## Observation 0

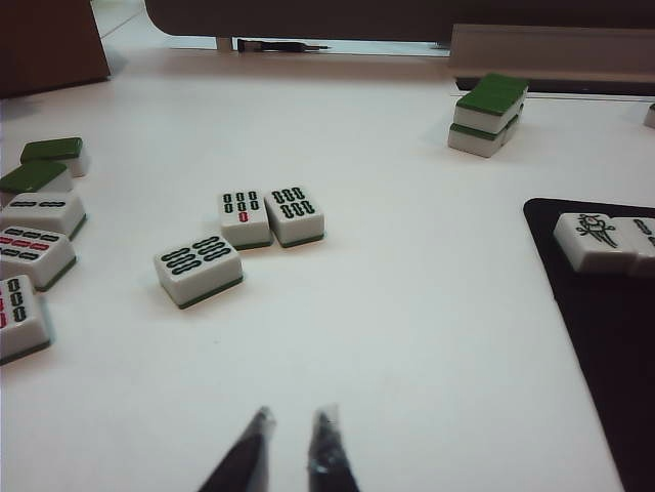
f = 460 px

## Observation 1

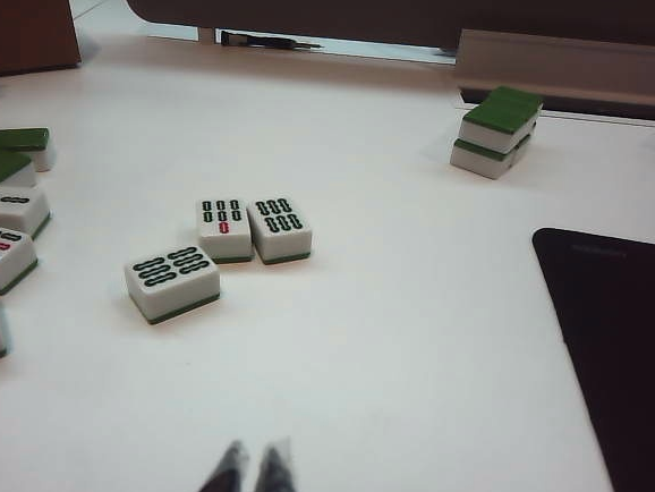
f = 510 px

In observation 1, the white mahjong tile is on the left.
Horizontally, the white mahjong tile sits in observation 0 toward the left.
